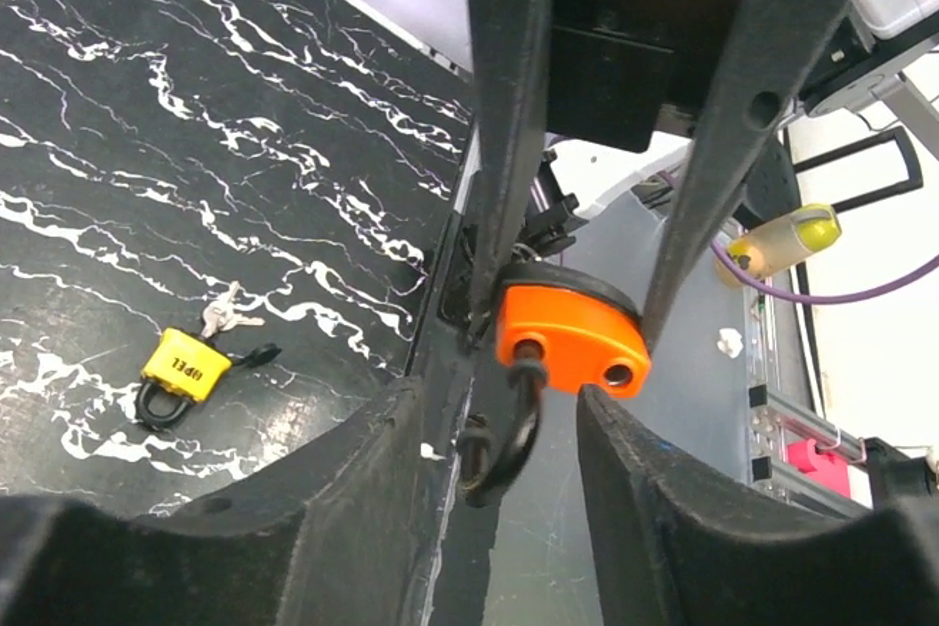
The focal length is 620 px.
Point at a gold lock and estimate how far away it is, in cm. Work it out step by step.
Position in the image: (186, 365)
Opposite edges: (156, 350), (216, 384)
Span in pixels = √((216 − 156)² + (384 − 350)²) = 69 px
Actual span ≈ 4.5 cm
Depth = focal length × actual span ÷ span in pixels = 620 × 4.5 ÷ 69 = 40.4 cm
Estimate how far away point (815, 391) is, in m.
2.476
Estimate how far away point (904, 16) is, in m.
0.385
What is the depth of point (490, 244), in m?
0.186
